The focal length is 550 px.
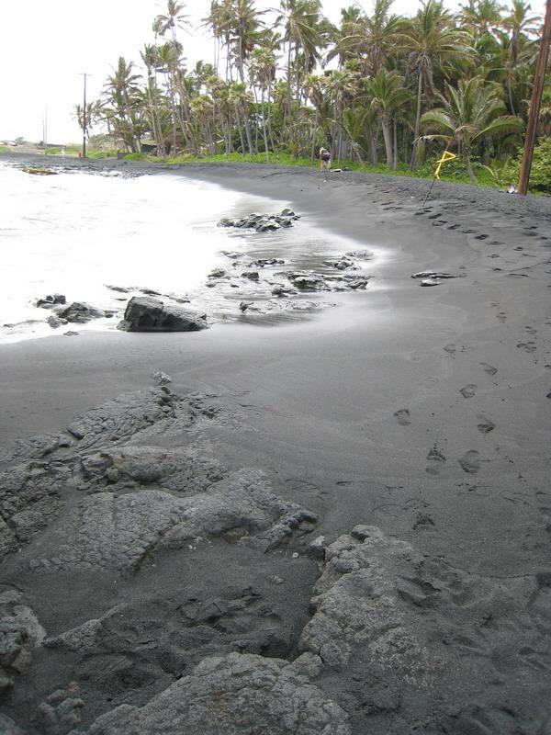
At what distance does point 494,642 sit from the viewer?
6.15ft

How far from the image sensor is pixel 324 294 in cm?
666

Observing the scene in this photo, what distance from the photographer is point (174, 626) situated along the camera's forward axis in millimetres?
1961

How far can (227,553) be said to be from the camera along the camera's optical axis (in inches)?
91.0

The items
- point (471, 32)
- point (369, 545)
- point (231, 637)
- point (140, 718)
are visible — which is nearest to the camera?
point (140, 718)

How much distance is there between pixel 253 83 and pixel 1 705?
151 ft

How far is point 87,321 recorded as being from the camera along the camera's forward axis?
212 inches

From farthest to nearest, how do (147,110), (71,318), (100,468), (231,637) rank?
1. (147,110)
2. (71,318)
3. (100,468)
4. (231,637)

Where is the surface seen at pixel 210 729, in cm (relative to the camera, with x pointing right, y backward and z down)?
(-18, -156, 103)

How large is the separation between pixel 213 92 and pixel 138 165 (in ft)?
29.3

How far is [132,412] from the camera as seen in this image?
3309 millimetres

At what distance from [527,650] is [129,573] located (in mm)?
1467

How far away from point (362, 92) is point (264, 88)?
14.0 metres

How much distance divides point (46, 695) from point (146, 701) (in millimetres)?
317

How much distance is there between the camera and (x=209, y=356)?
425 centimetres

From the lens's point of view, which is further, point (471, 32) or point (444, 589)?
point (471, 32)

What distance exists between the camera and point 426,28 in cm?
2675

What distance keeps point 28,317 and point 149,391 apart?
283 cm

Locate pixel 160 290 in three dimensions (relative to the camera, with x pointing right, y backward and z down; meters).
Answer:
(-1.49, -7.11, -0.99)

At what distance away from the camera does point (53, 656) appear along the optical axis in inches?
72.3

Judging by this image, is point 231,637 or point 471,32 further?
point 471,32

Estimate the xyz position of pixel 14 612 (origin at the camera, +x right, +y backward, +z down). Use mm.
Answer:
(-940, -1981, 881)
